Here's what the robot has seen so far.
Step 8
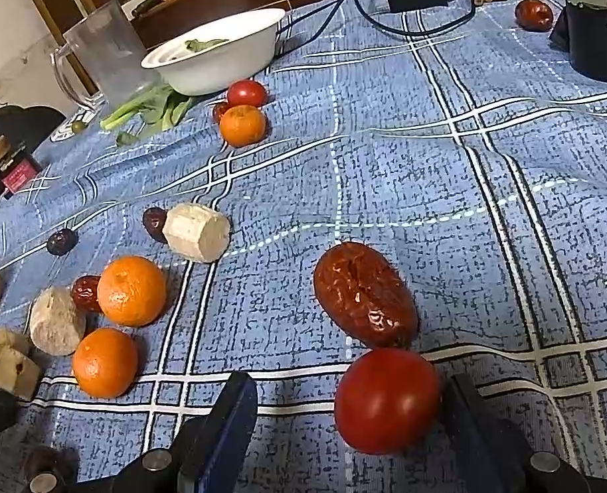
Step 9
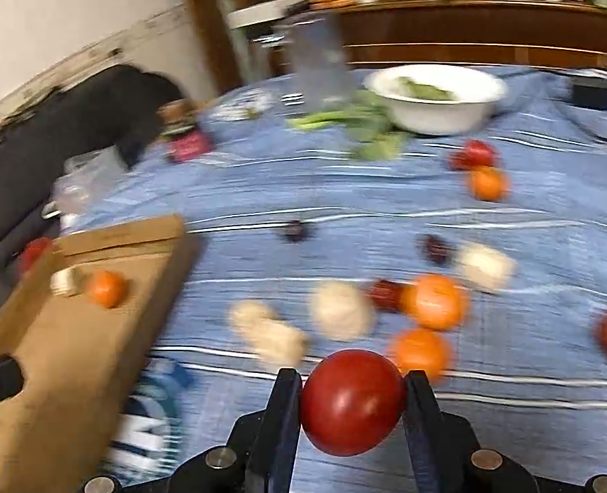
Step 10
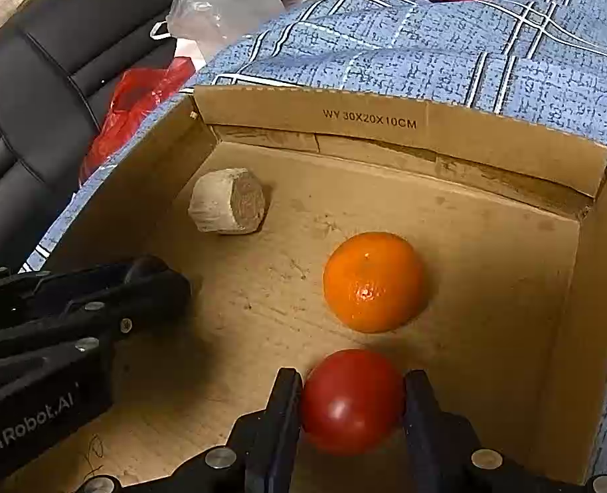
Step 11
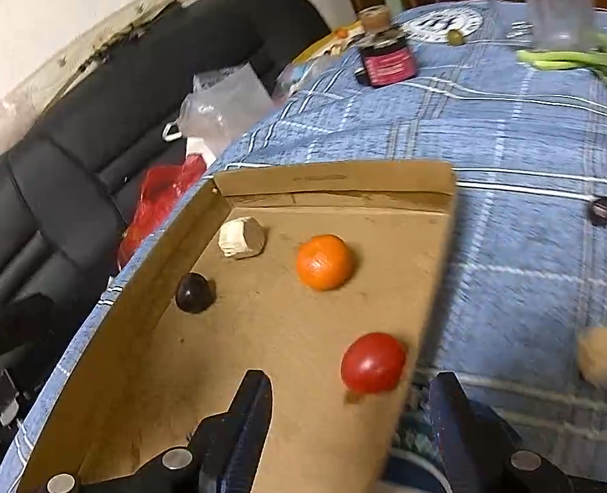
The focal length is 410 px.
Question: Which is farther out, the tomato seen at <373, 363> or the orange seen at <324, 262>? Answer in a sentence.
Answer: The orange sits farther back.

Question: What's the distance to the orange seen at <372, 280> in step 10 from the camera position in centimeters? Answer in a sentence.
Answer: That's 12.3 cm.

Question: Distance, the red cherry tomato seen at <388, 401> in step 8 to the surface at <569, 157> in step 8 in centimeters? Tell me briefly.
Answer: Best guess: 15.2 cm.

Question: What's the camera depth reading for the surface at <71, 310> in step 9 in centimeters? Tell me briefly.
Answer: About 36.4 cm from the camera.

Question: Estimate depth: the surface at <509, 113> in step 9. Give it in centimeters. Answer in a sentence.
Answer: The camera is 43.5 cm from the surface at <509, 113> in step 9.

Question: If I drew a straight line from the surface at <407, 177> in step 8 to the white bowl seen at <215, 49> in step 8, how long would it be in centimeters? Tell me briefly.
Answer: approx 23.3 cm

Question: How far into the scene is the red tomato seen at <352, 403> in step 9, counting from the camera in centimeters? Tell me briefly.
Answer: Somewhere near 9.9 cm.

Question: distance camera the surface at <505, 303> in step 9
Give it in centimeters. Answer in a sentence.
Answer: I'd say 24.0 cm.

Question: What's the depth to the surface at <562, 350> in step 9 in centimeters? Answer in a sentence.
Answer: I'd say 20.0 cm.

